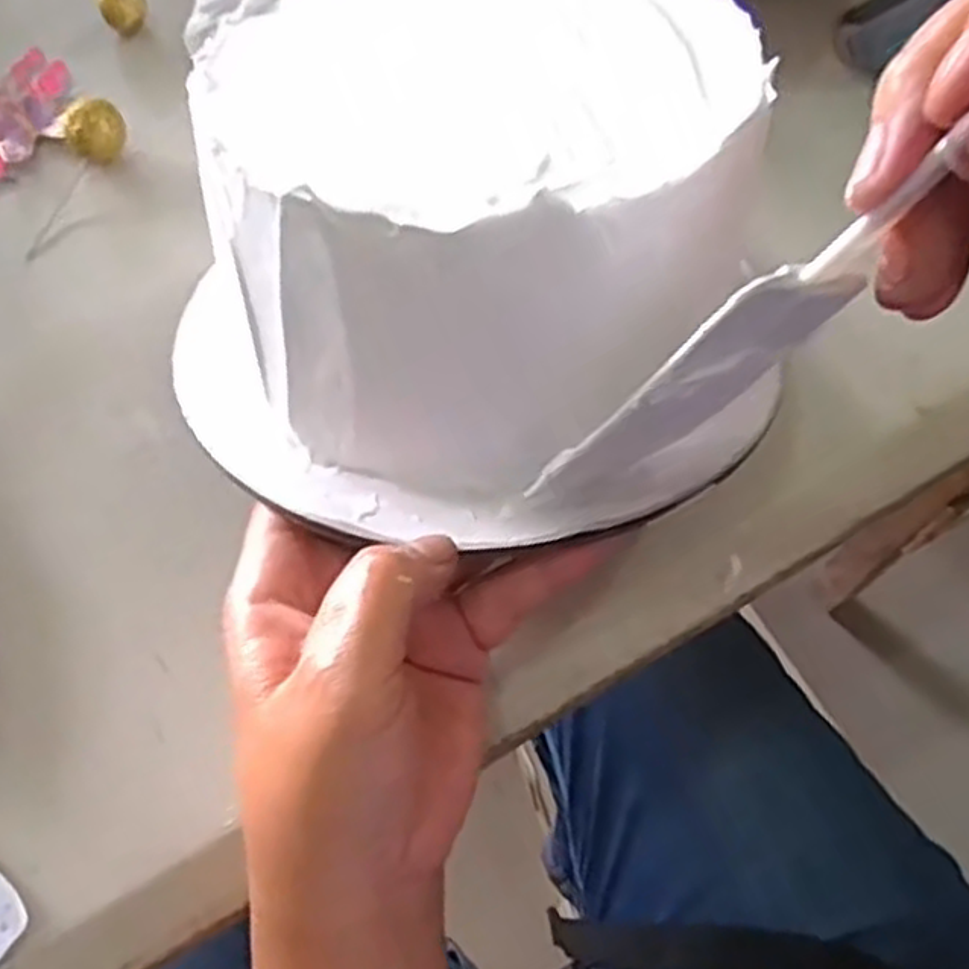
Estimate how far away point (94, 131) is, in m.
0.373
